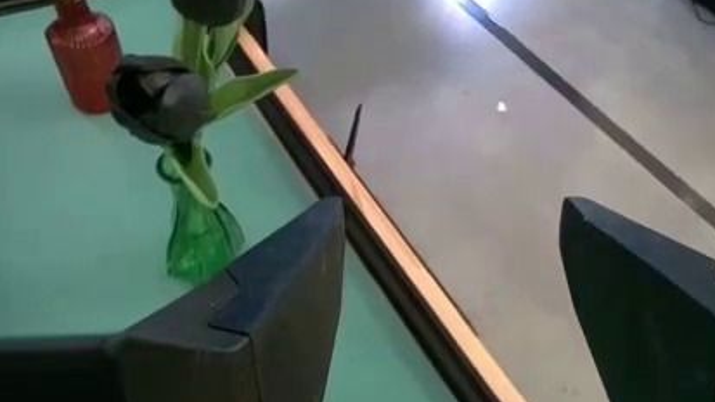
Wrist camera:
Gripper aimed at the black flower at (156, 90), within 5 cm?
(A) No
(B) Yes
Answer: (A) No
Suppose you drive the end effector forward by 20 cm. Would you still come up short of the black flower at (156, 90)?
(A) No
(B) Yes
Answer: (A) No
